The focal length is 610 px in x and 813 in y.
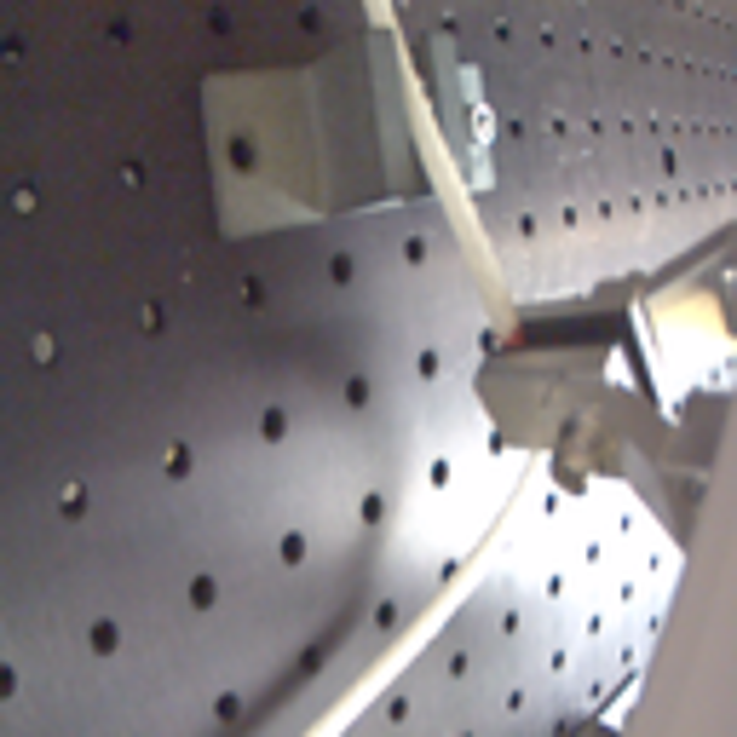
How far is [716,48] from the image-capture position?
0.30 meters

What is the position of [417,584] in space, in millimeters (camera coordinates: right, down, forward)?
(13, 48, 177)

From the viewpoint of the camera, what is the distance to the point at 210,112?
131mm

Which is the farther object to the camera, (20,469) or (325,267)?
(325,267)

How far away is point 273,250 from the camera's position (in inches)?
5.73

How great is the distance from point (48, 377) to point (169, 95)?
0.06 meters

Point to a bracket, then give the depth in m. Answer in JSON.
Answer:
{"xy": [308, 135], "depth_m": 0.146}

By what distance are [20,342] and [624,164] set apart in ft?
0.74

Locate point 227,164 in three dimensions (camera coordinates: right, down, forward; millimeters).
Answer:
(-34, -36, 134)

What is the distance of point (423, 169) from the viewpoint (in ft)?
0.48

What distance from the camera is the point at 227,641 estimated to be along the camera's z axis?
0.466 feet

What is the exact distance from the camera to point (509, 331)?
155mm

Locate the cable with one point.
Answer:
(469, 204)

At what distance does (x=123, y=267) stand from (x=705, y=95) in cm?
30.2

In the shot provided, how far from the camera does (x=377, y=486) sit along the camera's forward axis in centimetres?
16.6

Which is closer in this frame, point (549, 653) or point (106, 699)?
point (106, 699)

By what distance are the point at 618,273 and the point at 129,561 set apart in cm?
19.9

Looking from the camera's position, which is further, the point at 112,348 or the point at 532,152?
the point at 532,152

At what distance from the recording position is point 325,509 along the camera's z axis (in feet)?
0.52
